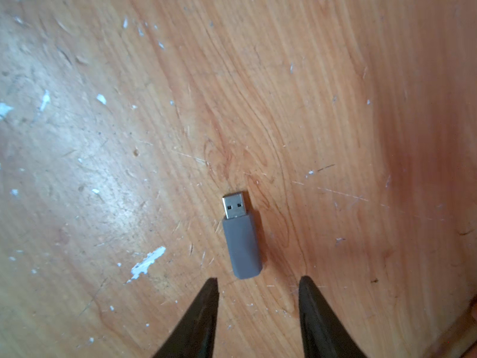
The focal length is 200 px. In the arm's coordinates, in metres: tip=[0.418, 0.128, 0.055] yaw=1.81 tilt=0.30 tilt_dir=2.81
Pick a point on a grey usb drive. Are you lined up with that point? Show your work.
Grey usb drive: pixel (242, 241)
Spot straight below the gripper: (252, 249)
Gap right in the image ≈ -0.007 m
Gap up in the image ≈ 0.006 m
Image right, in the arm's axes = (cos(yaw), sin(yaw)) = (cos(1.81), sin(1.81)) = (-0.237, 0.972)
Image up, in the arm's axes = (-sin(yaw), cos(yaw)) = (-0.972, -0.237)
Move = gap right × image right + gap up × image up = -0.007 × (-0.237, 0.972) + 0.006 × (-0.972, -0.237) = (-0.004, -0.008) m
Goal = tip + move = (0.418, 0.128) + (-0.004, -0.008) = (0.414, 0.120) m
Length of the move = √((-0.004)² + (-0.008)²) = 0.009 m
Lined up (within 0.02 m)? 0.009 < 0.02, so yes
